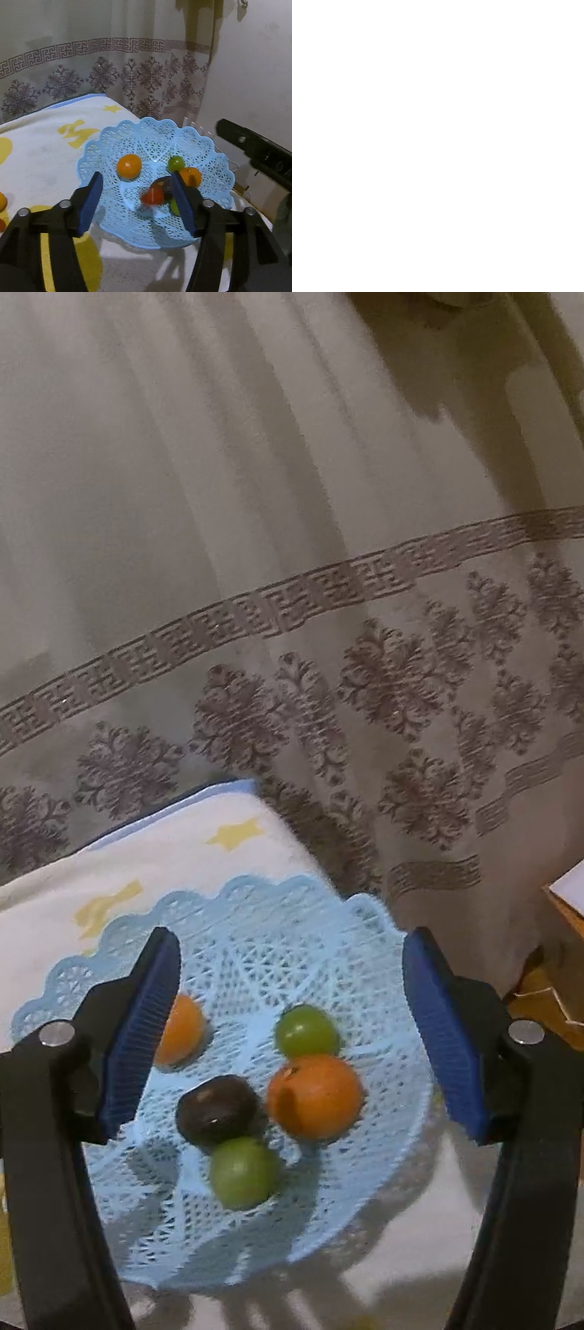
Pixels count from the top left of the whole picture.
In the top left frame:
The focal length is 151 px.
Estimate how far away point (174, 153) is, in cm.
26.5
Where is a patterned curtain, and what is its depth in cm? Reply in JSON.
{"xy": [89, 47], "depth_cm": 42.3}
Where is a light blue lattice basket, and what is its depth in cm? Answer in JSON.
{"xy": [207, 150], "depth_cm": 23.4}
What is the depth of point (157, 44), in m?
0.472
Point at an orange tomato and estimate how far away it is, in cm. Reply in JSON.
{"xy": [129, 166], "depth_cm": 21.9}
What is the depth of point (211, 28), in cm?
59.4
